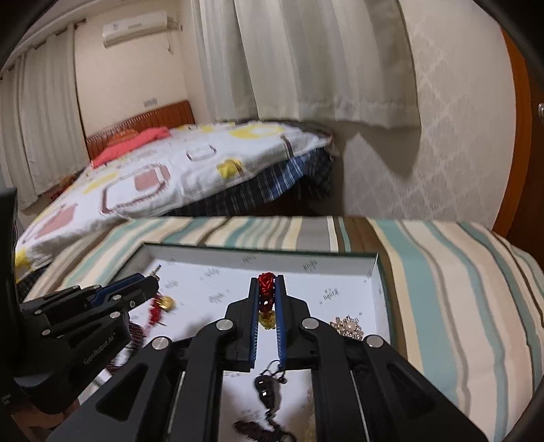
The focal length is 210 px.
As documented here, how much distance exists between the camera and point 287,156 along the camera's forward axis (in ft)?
2.342

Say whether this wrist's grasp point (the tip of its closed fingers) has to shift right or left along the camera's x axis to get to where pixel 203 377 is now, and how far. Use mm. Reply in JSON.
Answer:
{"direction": "left", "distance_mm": 19}

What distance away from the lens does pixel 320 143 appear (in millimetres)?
747

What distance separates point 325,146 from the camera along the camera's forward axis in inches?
30.17

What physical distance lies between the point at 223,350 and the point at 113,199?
0.679m

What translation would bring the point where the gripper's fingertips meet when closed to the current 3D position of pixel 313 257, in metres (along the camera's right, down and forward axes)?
(0.051, -0.009, 0.094)

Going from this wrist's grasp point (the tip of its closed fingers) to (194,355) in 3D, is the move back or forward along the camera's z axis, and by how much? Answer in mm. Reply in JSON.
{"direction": "back", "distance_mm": 73}

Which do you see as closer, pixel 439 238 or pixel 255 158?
pixel 439 238

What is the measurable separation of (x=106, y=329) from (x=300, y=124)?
3.227ft

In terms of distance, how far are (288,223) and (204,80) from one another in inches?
62.55

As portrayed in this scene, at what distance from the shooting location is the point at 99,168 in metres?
1.337

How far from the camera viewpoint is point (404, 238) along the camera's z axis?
0.907 feet

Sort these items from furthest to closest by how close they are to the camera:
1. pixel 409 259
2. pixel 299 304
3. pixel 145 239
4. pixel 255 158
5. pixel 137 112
pixel 137 112 → pixel 255 158 → pixel 145 239 → pixel 409 259 → pixel 299 304

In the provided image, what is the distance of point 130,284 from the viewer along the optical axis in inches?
5.22

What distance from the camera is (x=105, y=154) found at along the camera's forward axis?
1.509 metres

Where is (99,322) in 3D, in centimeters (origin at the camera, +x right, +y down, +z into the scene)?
(-8.9, 4.8, 7.8)

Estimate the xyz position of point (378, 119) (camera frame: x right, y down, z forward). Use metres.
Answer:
(0.342, -0.342, 0.492)

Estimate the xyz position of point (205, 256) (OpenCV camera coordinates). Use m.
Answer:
(-0.078, 0.031, 0.263)

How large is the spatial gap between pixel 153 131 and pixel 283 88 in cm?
160.5

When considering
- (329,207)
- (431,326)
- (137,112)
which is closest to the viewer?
(431,326)

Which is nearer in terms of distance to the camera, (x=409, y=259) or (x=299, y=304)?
(x=299, y=304)

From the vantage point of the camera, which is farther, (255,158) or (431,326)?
(255,158)

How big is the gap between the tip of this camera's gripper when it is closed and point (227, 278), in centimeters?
13.0

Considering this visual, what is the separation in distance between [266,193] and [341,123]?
421mm

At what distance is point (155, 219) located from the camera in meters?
0.459

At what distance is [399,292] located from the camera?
7.43 inches

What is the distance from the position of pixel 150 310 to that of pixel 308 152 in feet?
2.363
